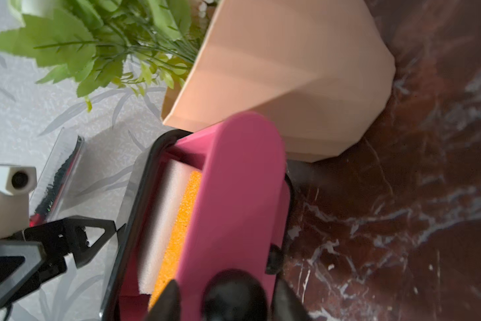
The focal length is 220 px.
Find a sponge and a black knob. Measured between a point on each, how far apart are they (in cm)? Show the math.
Sponge: pixel (178, 171), depth: about 20.5 cm
Black knob: pixel (235, 301), depth: about 8.6 cm
Gap in the image plane: about 6.3 cm
Depth gap = 20.5 - 8.6 = 11.9 cm
Total distance = sqrt(gap in the image plane^2 + depth gap^2) = sqrt(6.3^2 + 11.9^2) = 13.5 cm
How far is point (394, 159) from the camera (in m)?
0.20
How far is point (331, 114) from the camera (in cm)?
19.7
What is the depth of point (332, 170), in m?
0.25
